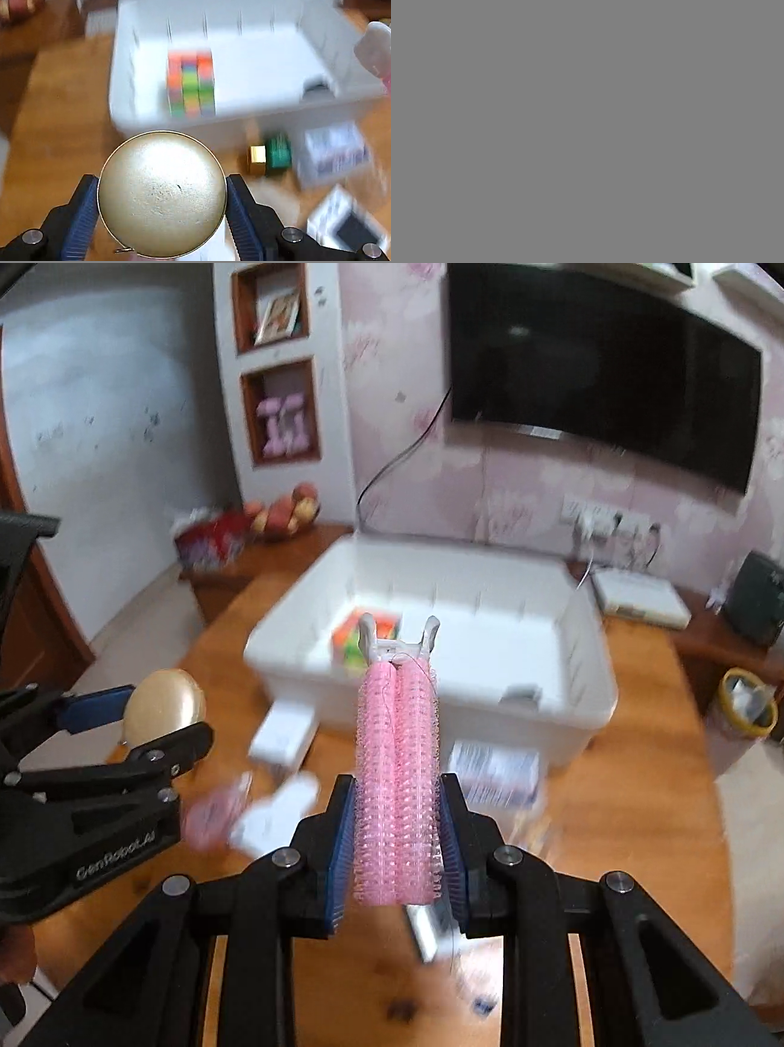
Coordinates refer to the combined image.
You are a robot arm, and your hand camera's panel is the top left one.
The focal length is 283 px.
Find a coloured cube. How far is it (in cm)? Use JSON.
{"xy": [190, 84], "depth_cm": 30.2}
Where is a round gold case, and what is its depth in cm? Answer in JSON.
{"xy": [161, 194], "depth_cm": 9.9}
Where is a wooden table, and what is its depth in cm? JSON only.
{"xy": [49, 123], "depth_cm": 36.6}
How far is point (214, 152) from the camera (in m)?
0.290
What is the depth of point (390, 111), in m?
0.301
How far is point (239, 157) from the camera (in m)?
0.297
